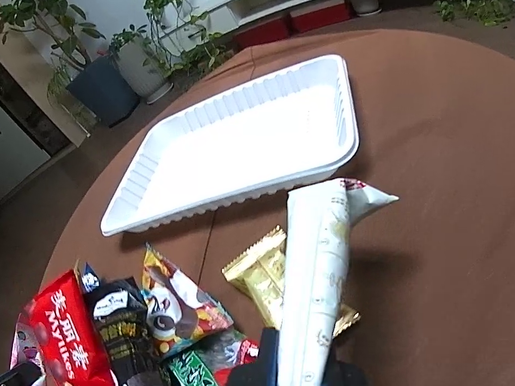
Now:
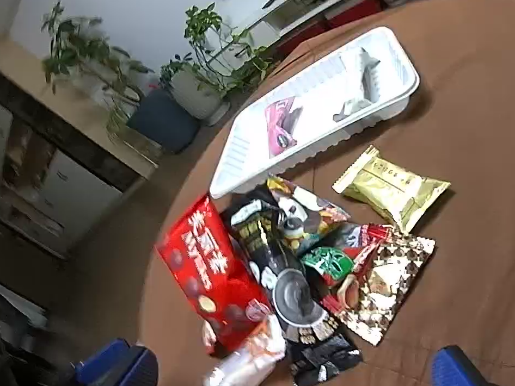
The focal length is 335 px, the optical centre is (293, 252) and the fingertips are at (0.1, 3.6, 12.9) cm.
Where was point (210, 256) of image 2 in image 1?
[72, 347]
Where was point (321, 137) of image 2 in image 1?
[226, 196]
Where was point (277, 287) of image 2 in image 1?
out of view
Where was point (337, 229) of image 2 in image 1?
[216, 334]
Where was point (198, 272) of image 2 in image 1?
[62, 356]
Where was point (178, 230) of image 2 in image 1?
[43, 303]
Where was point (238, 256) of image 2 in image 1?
[101, 353]
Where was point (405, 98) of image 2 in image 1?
[335, 167]
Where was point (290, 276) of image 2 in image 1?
out of view
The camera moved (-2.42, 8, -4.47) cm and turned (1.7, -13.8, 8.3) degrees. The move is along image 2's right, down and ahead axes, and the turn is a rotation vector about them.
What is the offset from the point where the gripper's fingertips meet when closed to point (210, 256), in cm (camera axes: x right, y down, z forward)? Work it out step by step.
Match in image 1: (72, 347)
Lens distortion: too large to triangulate
Depth ≈ 23.6 cm
Right of the camera = (x - centre x) × depth / focal length = (210 - 293) × 23.6 / 335 = -5.8 cm
Down from the camera = (y - centre y) × depth / focal length = (256 - 252) × 23.6 / 335 = 0.3 cm
From the fingertips = (right, down, depth) - fingertips = (-5.8, 0.3, 23.6) - (0.1, 3.6, 12.9) = (-5.9, -3.3, 10.7) cm
Would closing now pinch that exact spot? no
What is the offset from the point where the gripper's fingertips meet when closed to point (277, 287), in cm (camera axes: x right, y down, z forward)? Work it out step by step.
Match in image 1: out of view, so can't triangulate
Depth ≈ 21.2 cm
Right of the camera = (x - centre x) × depth / focal length = (277 - 293) × 21.2 / 335 = -1.0 cm
Down from the camera = (y - centre y) × depth / focal length = (287 - 252) × 21.2 / 335 = 2.2 cm
From the fingertips = (right, down, depth) - fingertips = (-1.0, 2.2, 21.2) - (0.1, 3.6, 12.9) = (-1.1, -1.4, 8.3) cm
Would closing now pinch that exact spot? no
